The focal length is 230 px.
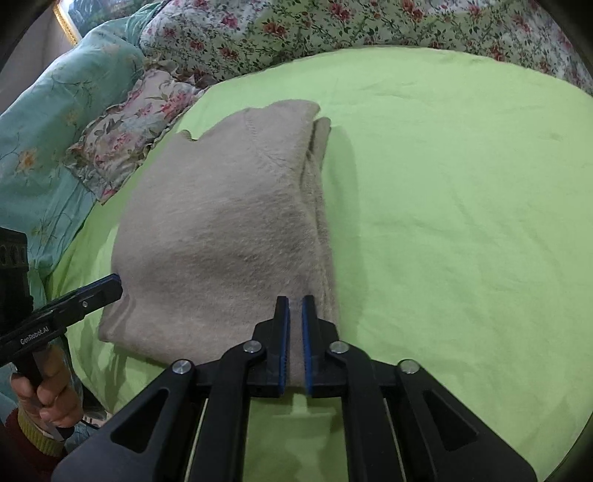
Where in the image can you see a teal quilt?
(55, 92)

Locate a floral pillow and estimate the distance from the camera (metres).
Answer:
(129, 125), 0.416 metres

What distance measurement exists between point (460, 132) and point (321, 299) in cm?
21.7

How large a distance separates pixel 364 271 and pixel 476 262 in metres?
0.079

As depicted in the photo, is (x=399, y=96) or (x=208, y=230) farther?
(x=399, y=96)

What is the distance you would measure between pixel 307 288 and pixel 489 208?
0.151 meters

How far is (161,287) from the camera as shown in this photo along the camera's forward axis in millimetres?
140

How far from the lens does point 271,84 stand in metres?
0.351

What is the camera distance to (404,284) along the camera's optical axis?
0.130 m

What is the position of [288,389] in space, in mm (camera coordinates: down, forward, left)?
(85, 117, 4)

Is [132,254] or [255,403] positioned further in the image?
[132,254]

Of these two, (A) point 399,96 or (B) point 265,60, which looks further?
(B) point 265,60

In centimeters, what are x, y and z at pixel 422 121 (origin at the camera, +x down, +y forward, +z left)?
(-13.5, 19.4, -13.9)

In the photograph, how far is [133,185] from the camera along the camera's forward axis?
1.316ft

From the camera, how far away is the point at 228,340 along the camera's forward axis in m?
0.116

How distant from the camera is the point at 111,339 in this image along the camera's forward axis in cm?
14.8

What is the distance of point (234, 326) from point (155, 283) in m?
0.073

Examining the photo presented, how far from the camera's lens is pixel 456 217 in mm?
137

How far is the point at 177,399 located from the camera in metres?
0.049
